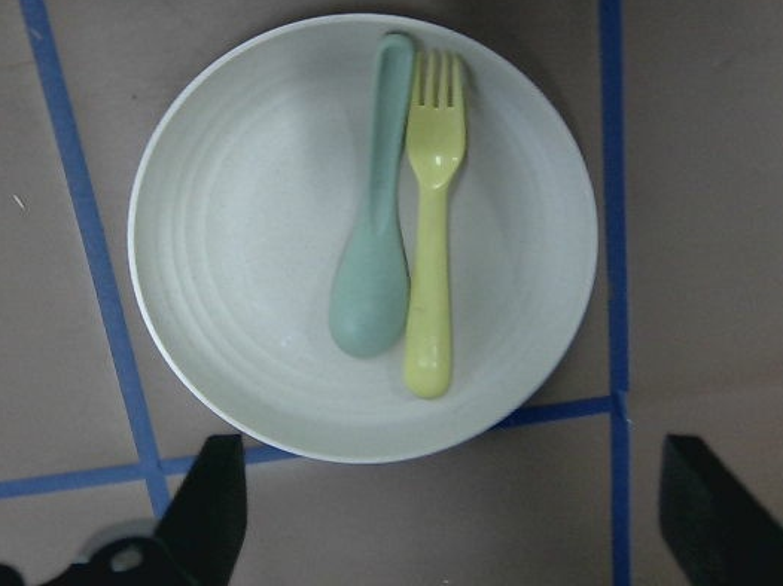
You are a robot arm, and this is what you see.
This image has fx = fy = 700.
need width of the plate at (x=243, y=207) About 20.7 cm, judging by the image.
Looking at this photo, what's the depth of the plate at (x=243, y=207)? Roughly 31.5 cm.
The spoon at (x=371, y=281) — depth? Close to 32.5 cm.
